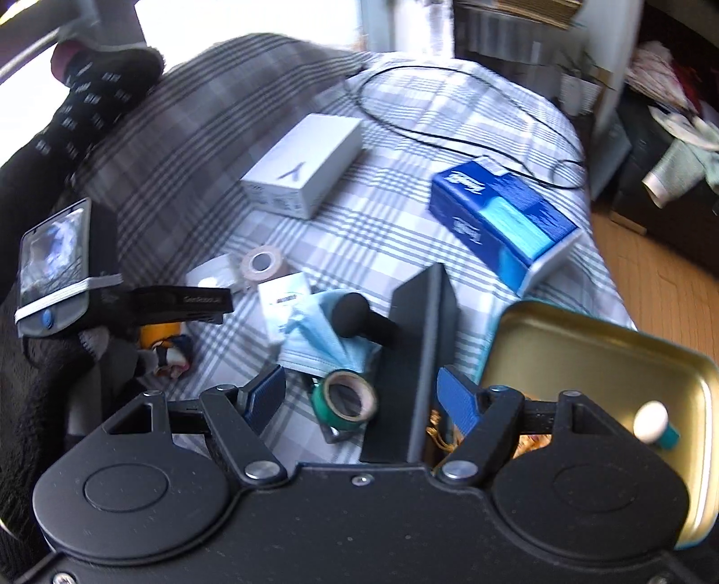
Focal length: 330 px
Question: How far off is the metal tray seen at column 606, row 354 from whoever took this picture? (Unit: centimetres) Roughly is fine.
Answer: 27 centimetres

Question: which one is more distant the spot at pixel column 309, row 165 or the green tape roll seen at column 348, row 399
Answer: The spot at pixel column 309, row 165

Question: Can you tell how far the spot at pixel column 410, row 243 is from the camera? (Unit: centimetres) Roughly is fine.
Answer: 37 centimetres

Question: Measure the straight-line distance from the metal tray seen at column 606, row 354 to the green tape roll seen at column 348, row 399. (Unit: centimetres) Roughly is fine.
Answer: 26 centimetres

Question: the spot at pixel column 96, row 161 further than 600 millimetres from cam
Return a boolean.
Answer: False

